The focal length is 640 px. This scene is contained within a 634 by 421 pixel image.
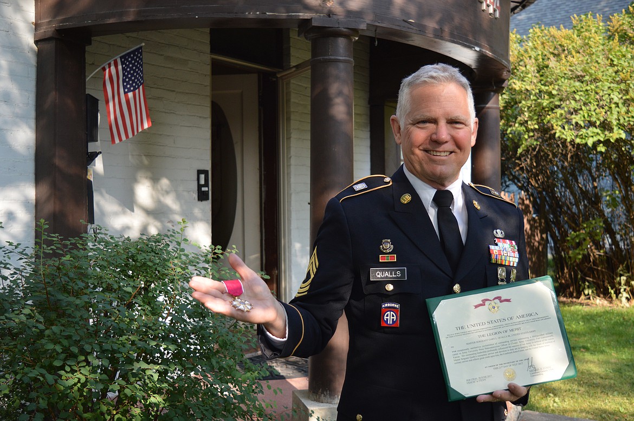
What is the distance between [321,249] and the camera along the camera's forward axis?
1969mm

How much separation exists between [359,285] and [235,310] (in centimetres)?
51

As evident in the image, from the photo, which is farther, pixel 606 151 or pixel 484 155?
pixel 606 151

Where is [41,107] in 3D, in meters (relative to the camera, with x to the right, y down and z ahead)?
(-1.96, -0.73, 4.55)

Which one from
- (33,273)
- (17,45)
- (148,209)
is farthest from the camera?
(148,209)

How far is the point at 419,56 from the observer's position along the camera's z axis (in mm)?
7621

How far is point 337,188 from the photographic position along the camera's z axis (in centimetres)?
431

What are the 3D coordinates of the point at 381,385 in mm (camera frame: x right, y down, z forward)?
(193, 523, 1908)

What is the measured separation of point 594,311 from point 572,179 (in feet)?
6.99

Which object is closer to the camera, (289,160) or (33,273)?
(33,273)

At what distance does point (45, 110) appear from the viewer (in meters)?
4.52

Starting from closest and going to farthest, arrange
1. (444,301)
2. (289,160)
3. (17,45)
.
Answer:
(444,301), (17,45), (289,160)

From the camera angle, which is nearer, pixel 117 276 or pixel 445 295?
pixel 445 295

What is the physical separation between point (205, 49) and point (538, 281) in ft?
16.8

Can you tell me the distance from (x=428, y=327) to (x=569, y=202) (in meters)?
9.29

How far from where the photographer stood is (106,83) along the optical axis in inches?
198

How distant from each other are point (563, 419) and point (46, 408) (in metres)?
3.57

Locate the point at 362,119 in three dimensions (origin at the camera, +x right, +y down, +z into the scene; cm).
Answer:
(59, -118, 830)

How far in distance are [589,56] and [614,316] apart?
372 centimetres

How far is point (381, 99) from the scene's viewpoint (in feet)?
27.1

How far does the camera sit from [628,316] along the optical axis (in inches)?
348

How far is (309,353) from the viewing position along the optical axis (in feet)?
6.03

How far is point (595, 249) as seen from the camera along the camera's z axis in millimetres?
10070
